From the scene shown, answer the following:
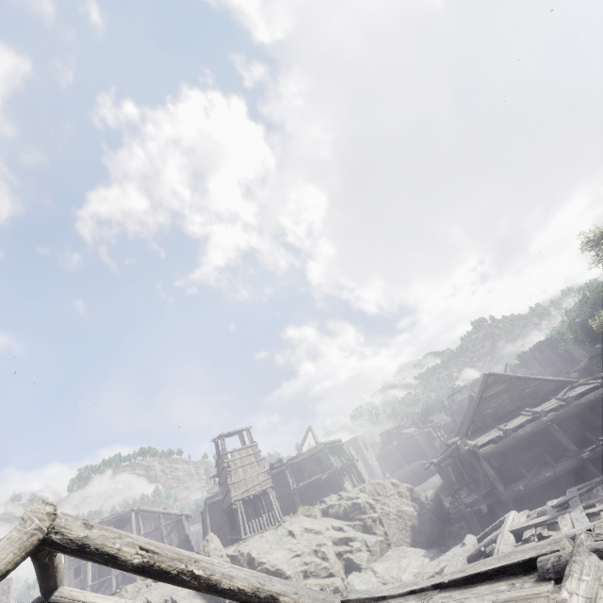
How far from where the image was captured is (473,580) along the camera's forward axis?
4.06 meters

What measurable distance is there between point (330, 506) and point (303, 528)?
3616 mm

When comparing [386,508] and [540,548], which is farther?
[386,508]

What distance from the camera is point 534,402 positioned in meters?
20.7

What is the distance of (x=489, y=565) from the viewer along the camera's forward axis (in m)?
4.03

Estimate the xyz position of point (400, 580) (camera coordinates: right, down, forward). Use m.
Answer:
(5.08, 14.28, 15.41)

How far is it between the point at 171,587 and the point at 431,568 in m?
13.4

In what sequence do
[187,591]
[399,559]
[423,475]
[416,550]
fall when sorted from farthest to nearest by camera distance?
[423,475]
[416,550]
[399,559]
[187,591]

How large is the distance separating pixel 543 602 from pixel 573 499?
11455 mm

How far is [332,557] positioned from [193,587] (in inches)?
635

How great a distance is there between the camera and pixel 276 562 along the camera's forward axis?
1540 cm

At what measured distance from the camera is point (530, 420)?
2003 cm

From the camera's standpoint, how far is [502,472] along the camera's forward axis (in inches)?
760

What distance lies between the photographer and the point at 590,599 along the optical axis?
8.35ft

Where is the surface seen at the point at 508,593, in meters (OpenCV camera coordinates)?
(2.35, 3.31, 3.43)

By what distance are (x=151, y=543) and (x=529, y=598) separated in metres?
5.18

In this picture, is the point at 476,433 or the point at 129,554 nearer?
the point at 129,554

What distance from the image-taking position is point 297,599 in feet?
17.4

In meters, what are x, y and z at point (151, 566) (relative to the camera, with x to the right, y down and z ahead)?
(-2.34, 4.12, 4.69)

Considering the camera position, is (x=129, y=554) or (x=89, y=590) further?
(x=89, y=590)

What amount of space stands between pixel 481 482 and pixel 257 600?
23.2 meters

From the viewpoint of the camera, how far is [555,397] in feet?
64.2

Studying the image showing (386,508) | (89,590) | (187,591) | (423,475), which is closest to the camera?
(187,591)
